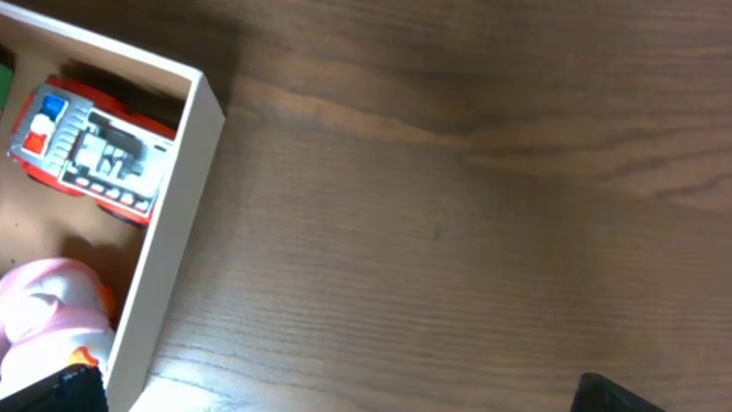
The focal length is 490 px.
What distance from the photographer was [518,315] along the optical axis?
1.124 ft

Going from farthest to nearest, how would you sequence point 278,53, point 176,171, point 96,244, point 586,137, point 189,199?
point 586,137
point 278,53
point 96,244
point 189,199
point 176,171

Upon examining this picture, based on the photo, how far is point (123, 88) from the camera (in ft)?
0.96

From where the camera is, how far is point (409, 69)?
33.3cm

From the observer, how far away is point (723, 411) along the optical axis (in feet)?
1.21

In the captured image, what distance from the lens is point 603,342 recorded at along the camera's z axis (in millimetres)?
354

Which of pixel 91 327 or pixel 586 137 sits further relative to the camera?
pixel 586 137

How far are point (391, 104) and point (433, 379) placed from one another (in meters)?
0.19

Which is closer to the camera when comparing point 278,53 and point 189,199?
point 189,199

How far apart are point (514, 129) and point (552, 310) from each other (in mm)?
127

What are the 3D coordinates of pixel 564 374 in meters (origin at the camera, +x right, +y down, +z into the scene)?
(0.138, 0.118, 0.348)

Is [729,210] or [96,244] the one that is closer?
[96,244]

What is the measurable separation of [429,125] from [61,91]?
0.22 m

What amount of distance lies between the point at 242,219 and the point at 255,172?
0.103ft

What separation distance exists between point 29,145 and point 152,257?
0.08m

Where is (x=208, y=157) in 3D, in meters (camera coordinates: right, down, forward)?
(-0.094, -0.029, 0.290)

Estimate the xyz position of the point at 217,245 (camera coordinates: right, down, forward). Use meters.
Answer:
(-0.094, 0.025, 0.307)

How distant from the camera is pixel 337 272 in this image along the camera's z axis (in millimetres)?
321

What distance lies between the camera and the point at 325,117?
1.056 ft

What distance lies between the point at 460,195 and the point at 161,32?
0.22 m

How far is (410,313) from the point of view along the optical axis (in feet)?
1.08

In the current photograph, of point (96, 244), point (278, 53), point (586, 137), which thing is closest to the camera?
point (96, 244)

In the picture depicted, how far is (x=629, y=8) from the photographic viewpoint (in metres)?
0.36
